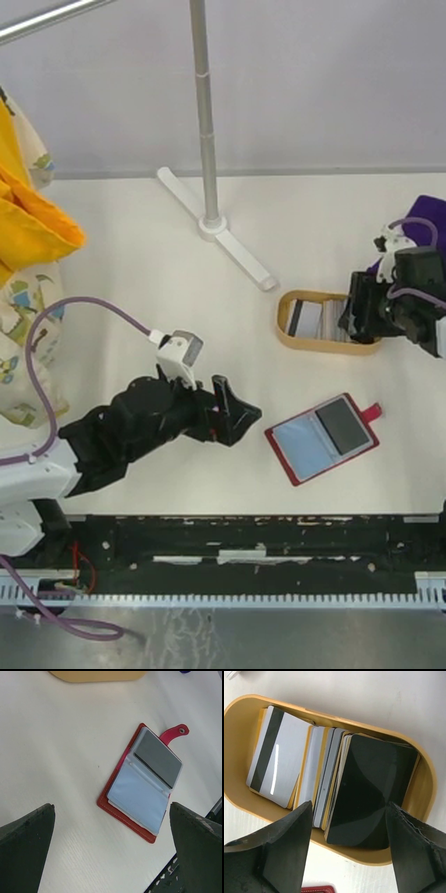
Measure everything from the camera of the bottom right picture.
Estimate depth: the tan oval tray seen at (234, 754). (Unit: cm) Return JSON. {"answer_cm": 20}
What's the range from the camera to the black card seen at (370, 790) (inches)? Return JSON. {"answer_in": 6}
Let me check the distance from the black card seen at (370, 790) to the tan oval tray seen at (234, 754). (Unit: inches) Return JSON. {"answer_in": 5}
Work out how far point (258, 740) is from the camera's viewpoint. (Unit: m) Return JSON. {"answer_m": 0.19}
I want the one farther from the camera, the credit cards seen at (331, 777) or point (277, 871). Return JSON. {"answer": "credit cards seen at (331, 777)"}
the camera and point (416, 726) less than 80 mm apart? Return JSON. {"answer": false}
